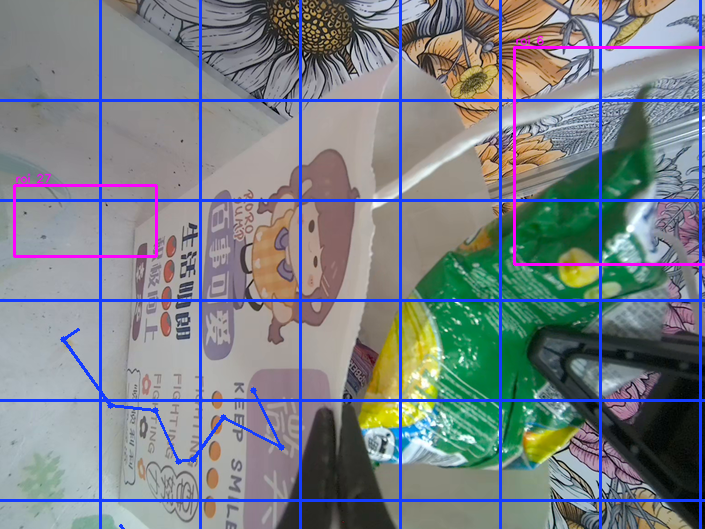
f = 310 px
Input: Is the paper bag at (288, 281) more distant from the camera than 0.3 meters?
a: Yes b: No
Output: b: No
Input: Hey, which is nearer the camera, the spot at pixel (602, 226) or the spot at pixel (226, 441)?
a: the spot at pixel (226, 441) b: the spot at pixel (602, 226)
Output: b: the spot at pixel (602, 226)
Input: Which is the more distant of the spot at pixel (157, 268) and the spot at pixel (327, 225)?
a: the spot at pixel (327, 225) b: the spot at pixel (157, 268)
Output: b: the spot at pixel (157, 268)
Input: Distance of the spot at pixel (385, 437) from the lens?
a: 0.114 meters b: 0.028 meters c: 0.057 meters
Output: a: 0.114 meters
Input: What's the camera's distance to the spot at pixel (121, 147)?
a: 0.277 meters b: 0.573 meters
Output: a: 0.277 meters
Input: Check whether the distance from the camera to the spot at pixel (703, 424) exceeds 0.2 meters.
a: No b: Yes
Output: a: No
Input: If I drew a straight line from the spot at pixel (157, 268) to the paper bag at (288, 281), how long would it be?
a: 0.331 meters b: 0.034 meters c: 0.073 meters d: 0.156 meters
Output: d: 0.156 meters
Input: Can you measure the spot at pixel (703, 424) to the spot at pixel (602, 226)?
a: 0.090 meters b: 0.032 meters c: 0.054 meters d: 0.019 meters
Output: a: 0.090 meters
